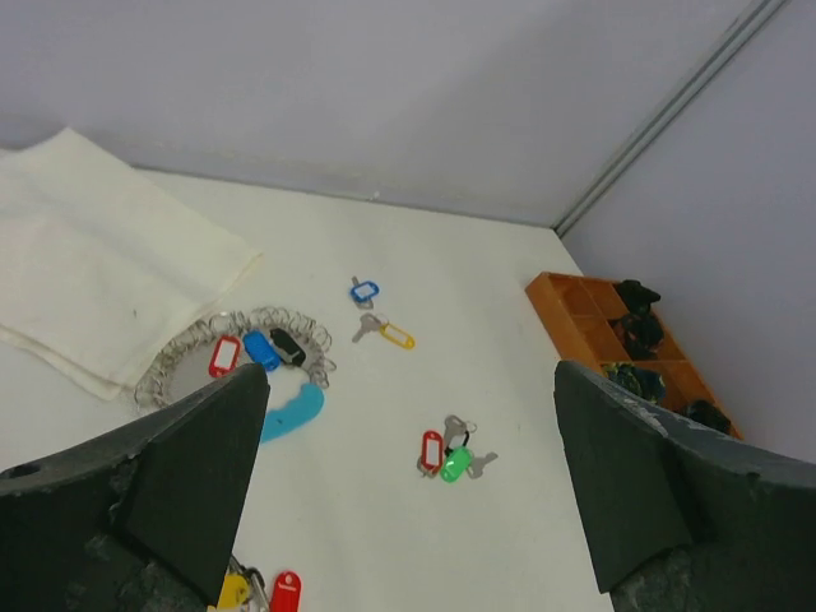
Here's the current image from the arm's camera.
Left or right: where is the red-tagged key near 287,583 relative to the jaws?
left

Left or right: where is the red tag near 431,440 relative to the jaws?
right

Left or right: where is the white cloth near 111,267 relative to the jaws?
left

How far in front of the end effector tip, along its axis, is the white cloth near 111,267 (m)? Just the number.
0.246

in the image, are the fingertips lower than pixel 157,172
yes

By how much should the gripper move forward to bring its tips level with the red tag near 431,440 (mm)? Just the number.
151

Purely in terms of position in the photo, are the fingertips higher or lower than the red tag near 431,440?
higher

